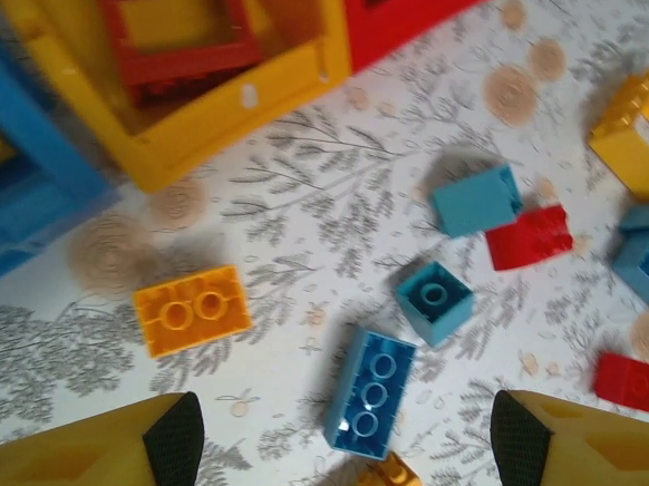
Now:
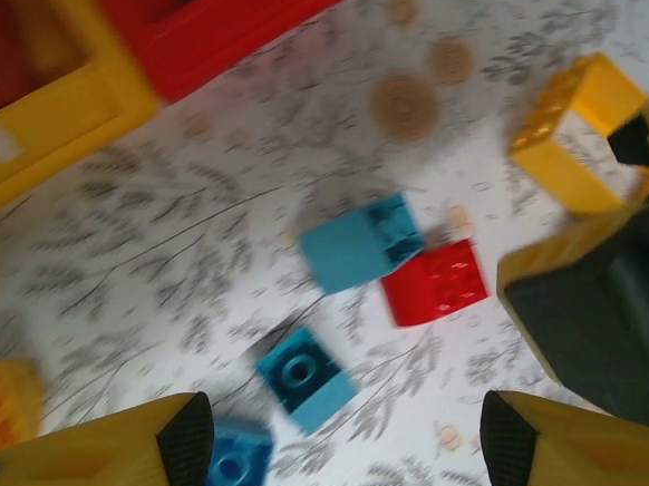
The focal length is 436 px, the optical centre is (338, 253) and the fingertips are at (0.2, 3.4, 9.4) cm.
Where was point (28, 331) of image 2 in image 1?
[225, 248]
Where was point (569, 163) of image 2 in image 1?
[643, 150]
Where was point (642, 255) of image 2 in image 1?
out of view
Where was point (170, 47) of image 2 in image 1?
[372, 30]
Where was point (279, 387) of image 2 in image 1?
[419, 305]
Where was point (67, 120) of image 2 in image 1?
[294, 80]
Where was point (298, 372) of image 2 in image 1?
[431, 296]
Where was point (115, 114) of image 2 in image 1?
[321, 79]
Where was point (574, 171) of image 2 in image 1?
[646, 156]
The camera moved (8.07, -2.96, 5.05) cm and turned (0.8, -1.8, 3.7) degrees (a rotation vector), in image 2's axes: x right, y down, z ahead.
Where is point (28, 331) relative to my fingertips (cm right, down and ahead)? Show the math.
In image 1: (225, 248)
Lens distortion: small
With the camera's turn undone = (225, 248) rotated by (-0.8, 1.8, -3.7) degrees = (240, 261)
Parallax in x = 240 - 28 = 212 px
Pixels from centre = 240 - 338 = -98 px
Depth = (focal length × move right - pixels from centre × move ahead) / parallax = (436 × 8.07 - (-98) × 5.05) / 212 = (3518.52 - (-494.9)) / 212 = 4013.42 / 212 = 18.9 cm
Right of the camera ≈ -13.6 cm
Down from the camera ≈ 3.4 cm
Offset = (right, down, depth) - fingertips = (-13.6, 3.4, 18.9) - (0.2, 3.4, 9.4) = (-13.8, 0.0, 9.5) cm
Would closing now pinch that exact spot? no
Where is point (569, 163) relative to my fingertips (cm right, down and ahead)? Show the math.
In image 1: (643, 150)
Lens distortion: small
With the camera's turn undone = (643, 150) rotated by (-0.8, 1.8, -3.7) degrees = (655, 134)
Parallax in x = 655 - 569 = 86 px
Pixels from centre = 655 - 338 = 317 px
Depth = (focal length × move right - pixels from centre × move ahead) / parallax = (436 × 8.07 - 317 × 5.05) / 86 = (3518.52 - 1600.85) / 86 = 1917.67 / 86 = 22.3 cm
Right of the camera ≈ 12.0 cm
Down from the camera ≈ -4.6 cm
Offset = (right, down, depth) - fingertips = (12.0, -4.6, 22.3) - (0.2, 3.4, 9.4) = (11.8, -8.0, 12.9) cm
Would closing now pinch that exact spot? no
